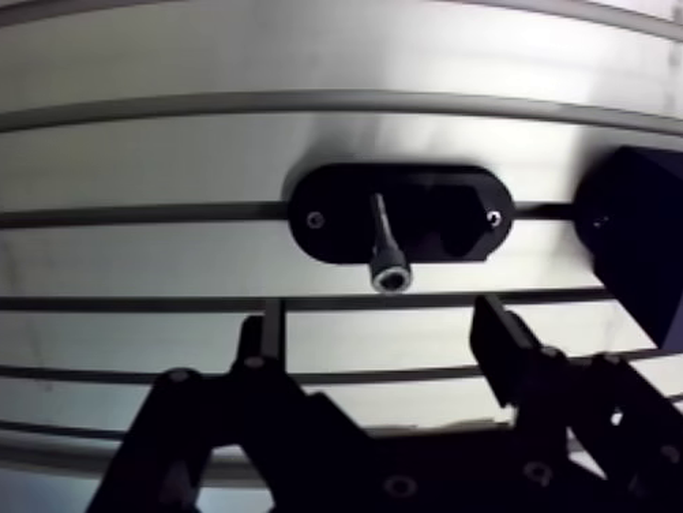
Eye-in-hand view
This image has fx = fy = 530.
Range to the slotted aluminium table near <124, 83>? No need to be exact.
approx. 20 centimetres
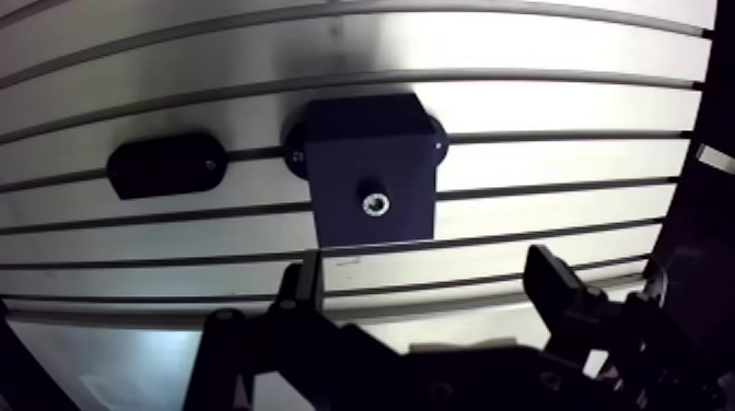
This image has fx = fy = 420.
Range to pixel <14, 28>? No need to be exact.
approx. 23 centimetres
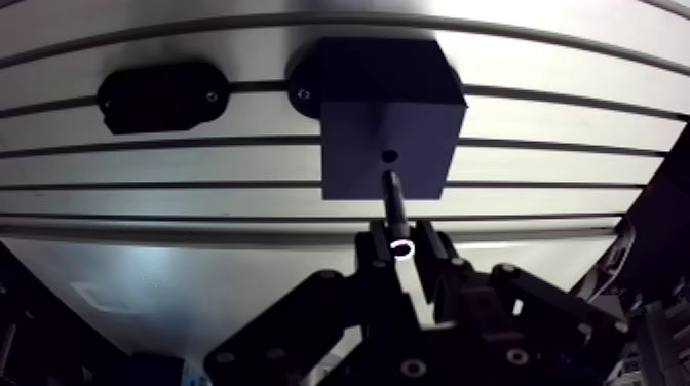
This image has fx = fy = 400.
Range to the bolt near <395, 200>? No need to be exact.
approx. 19 centimetres
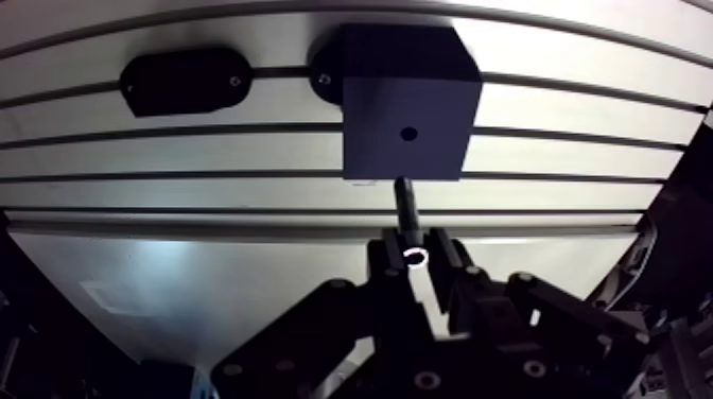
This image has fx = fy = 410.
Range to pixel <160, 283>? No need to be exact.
approx. 48 centimetres
